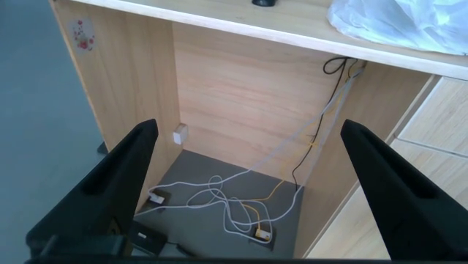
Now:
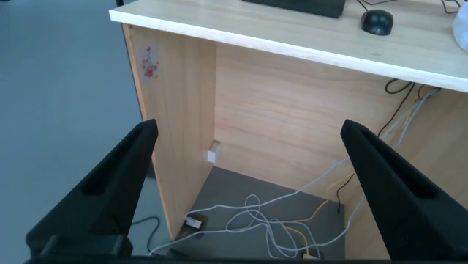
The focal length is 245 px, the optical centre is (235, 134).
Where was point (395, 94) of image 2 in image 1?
[332, 75]
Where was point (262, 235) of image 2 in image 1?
[220, 212]
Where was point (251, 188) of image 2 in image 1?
[216, 169]
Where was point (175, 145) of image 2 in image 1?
[126, 118]
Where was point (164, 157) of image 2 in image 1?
[112, 127]
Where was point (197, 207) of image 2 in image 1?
[160, 184]
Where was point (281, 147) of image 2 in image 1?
[241, 129]
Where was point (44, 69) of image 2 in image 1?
[36, 59]
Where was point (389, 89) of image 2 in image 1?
[326, 70]
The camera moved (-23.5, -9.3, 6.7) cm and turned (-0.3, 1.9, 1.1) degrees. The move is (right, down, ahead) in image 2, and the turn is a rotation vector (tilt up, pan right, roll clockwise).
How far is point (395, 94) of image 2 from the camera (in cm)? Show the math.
Match in image 1: (332, 75)
Lens distortion: small
Corrected for the turn = (332, 75) rotated by (0.3, -1.9, -1.1) degrees = (322, 73)
Shift in x = 322 - 395 = -73 px
Pixels from centre = 322 - 235 = 87 px
Depth = (focal length · move right - pixels from centre · move ahead) / shift = (245 · (-23.5) - 87 · 6.7) / (-73) = (-5757.5 - 582.9) / (-73) = -6340.4 / (-73) = 86.9 cm
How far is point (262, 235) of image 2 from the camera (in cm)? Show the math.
Match in image 1: (220, 212)
Lens distortion: small
Corrected for the turn = (220, 212) rotated by (0.3, -1.9, -1.1) degrees = (213, 211)
Shift in x = 213 - 262 = -49 px
Pixels from centre = 213 - 235 = -22 px
Depth = (focal length · move right - pixels from centre · move ahead) / shift = (245 · (-23.5) - (-22) · 6.7) / (-49) = (-5757.5 - (-147.4)) / (-49) = -5610.1 / (-49) = 114.5 cm
